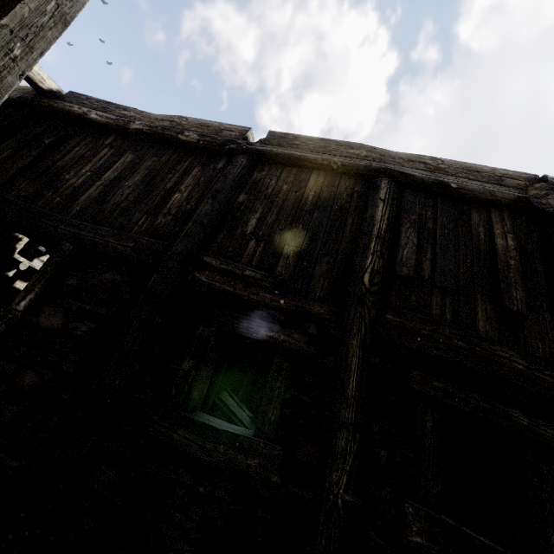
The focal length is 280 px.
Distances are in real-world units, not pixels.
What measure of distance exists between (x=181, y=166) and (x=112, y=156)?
1.37m

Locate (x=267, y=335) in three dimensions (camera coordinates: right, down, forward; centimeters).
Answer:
(-11, 66, 312)

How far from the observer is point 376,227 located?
3.72m

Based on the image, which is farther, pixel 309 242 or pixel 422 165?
pixel 422 165

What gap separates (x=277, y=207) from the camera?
4137 millimetres

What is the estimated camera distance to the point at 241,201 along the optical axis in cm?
422

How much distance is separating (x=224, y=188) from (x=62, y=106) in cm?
429

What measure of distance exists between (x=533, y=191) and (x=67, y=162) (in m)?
7.39

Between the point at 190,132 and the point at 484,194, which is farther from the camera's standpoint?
the point at 190,132

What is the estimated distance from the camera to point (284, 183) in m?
4.41

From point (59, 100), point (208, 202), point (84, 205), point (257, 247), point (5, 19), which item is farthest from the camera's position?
point (59, 100)

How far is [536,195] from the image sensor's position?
3.79 metres

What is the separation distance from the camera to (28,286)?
3604mm

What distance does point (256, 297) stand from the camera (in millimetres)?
3436

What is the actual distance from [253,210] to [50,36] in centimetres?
257

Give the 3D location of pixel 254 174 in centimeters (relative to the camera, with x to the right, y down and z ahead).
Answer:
(-36, -170, 458)

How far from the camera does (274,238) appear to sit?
3881mm

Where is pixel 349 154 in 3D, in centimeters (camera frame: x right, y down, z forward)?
(121, -205, 462)

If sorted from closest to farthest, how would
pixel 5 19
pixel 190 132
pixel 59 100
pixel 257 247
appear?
pixel 5 19
pixel 257 247
pixel 190 132
pixel 59 100

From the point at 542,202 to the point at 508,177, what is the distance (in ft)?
2.09

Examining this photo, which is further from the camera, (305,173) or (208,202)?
(305,173)

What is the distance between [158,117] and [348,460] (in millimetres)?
6422

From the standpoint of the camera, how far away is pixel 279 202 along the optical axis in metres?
4.19
